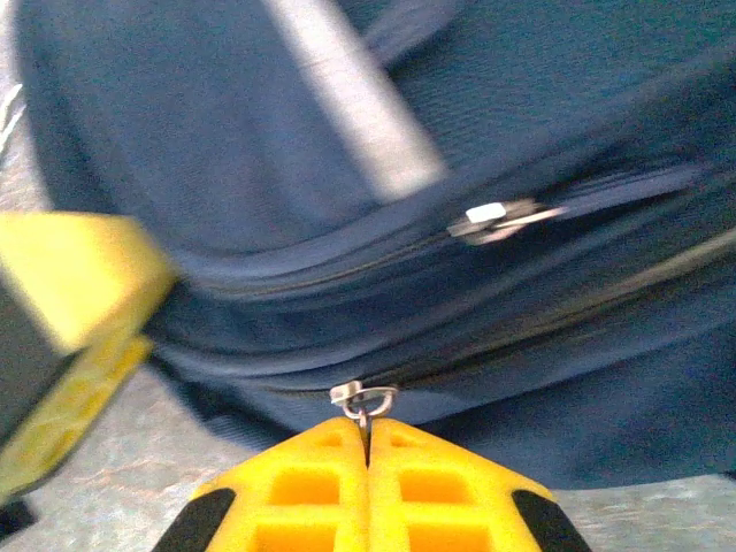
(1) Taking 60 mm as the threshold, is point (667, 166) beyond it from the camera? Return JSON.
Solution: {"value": true}
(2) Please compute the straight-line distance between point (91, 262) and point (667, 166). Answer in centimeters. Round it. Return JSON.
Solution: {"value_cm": 12}
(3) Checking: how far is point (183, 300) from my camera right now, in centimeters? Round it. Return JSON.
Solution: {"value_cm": 12}
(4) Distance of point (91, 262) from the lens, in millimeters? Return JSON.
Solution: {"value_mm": 101}
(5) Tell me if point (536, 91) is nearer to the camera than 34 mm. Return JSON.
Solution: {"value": false}
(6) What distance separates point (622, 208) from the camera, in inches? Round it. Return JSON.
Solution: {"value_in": 3}
